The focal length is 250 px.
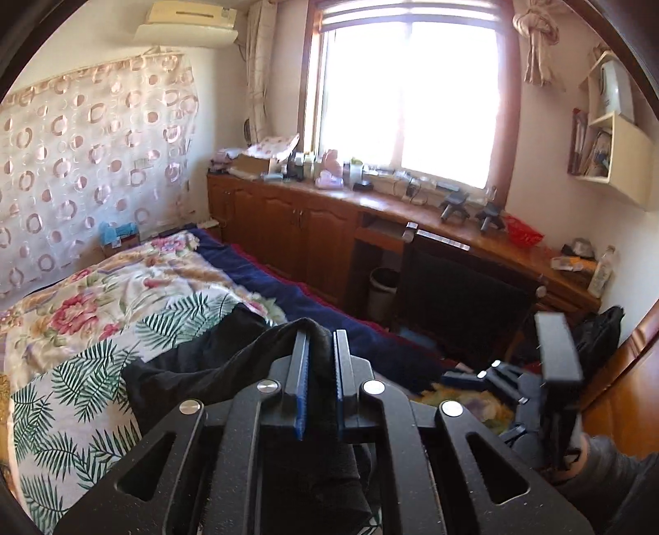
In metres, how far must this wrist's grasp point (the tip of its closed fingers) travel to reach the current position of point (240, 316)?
0.27

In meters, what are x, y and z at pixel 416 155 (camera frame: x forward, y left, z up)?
(1.398, -0.585, 0.769)

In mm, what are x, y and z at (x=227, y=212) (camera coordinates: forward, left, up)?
(1919, 775, 529)

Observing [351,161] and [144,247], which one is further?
[351,161]

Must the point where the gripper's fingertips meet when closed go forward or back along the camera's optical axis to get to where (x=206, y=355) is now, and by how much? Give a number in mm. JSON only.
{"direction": "forward", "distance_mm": 190}

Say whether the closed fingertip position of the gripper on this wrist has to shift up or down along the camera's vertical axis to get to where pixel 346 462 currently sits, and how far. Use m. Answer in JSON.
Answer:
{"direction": "down", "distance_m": 0.044}

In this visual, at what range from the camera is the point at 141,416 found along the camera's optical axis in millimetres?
208

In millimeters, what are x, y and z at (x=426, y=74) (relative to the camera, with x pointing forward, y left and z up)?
(1102, -633, 1259)

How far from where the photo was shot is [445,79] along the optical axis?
1.05 m

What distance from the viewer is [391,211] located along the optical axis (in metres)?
1.18

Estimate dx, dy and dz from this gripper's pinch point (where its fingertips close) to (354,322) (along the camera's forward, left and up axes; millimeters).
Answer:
(703, -103, -112)

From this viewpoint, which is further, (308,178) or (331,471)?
(308,178)

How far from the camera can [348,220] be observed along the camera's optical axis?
130.4 centimetres

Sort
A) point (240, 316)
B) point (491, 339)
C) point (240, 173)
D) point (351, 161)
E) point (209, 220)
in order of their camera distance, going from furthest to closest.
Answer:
1. point (209, 220)
2. point (240, 173)
3. point (351, 161)
4. point (491, 339)
5. point (240, 316)

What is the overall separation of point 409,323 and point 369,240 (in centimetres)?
54.9

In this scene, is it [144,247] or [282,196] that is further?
[282,196]

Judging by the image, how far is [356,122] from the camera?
1.52m

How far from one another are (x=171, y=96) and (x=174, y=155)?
0.51 m

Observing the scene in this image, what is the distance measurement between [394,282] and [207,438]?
159.8 centimetres

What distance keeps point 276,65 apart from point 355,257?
1.72 m

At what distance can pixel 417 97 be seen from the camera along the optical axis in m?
1.21

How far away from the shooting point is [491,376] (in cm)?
22.0

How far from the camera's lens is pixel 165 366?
294 millimetres

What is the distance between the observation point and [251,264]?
109.8 centimetres

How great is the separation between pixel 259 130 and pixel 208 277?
4.753ft

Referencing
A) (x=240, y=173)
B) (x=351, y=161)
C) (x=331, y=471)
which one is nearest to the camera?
(x=331, y=471)

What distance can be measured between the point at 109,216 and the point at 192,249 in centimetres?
98.8
